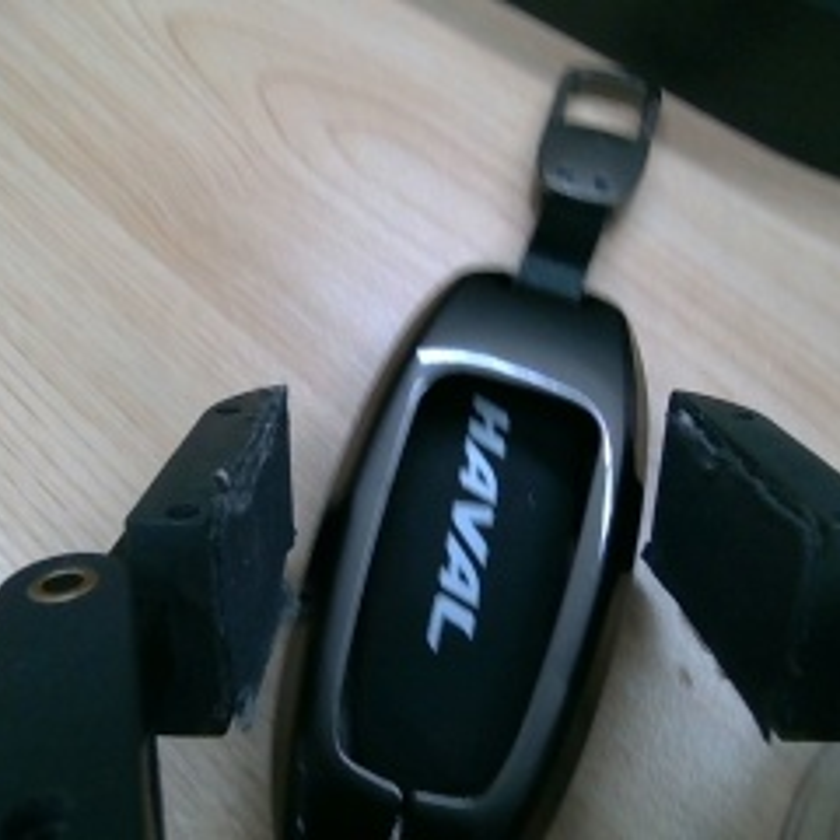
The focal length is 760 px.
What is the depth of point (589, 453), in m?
0.090
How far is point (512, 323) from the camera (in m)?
0.105
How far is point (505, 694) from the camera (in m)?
0.082
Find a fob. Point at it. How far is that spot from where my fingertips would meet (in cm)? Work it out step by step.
Where the fingertips would meet: at (471, 464), depth ≈ 11.2 cm
Fob: at (470, 558), depth ≈ 9.7 cm
Ahead = object depth - fingertip depth = 9.7 - 11.2 = -1.5 cm
Right of the fingertips ≈ -0.1 cm
Down from the fingertips ≈ 1.1 cm
Straight-line distance = sqrt(ahead^2 + right^2 + down^2) = sqrt((-1.5)^2 + (-0.1)^2 + 1.1^2) = 1.9 cm
